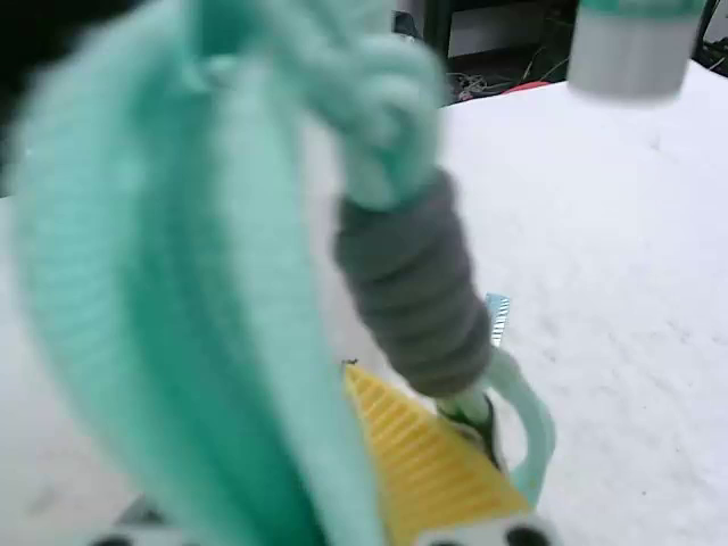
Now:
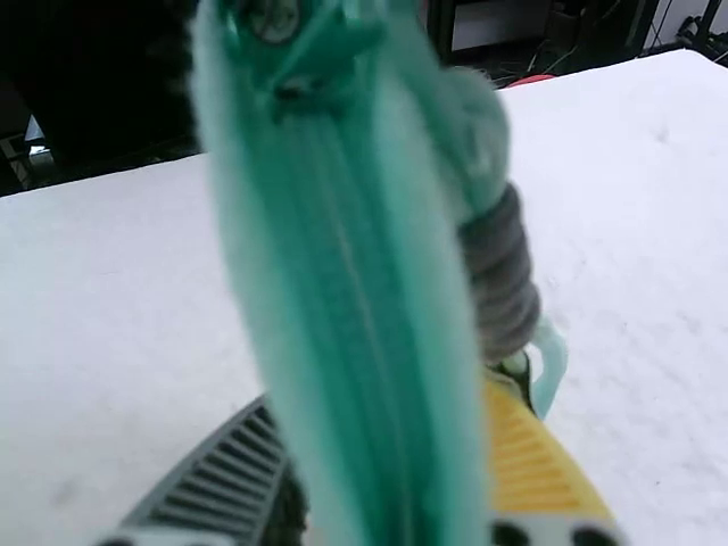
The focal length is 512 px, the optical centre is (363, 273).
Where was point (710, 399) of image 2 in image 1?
[699, 409]
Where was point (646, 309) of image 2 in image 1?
[637, 318]
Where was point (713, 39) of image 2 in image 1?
[707, 47]
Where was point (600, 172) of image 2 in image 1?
[592, 180]
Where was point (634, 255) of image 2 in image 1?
[625, 263]
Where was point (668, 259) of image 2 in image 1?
[659, 268]
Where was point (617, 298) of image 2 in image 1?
[607, 306]
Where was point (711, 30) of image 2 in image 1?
[705, 38]
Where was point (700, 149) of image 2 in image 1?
[692, 158]
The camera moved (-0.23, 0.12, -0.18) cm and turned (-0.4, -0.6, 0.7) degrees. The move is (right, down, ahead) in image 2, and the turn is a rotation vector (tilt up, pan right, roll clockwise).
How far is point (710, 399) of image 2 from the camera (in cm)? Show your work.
In image 1: (699, 409)
Lens distortion: small
With the camera's turn undone = (699, 409) rotated by (0.4, 0.6, -0.7) degrees = (708, 402)
Disparity in y = 402 - 399 = 3 px, too small to triangulate
Depth ≈ 28.3 cm
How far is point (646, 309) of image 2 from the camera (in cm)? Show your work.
In image 1: (637, 318)
Lens distortion: small
With the camera's turn undone = (637, 318) rotated by (0.4, 0.6, -0.7) degrees = (644, 311)
Disparity in x = 644 - 646 = -2 px, too small to triangulate
Depth ≈ 33.4 cm
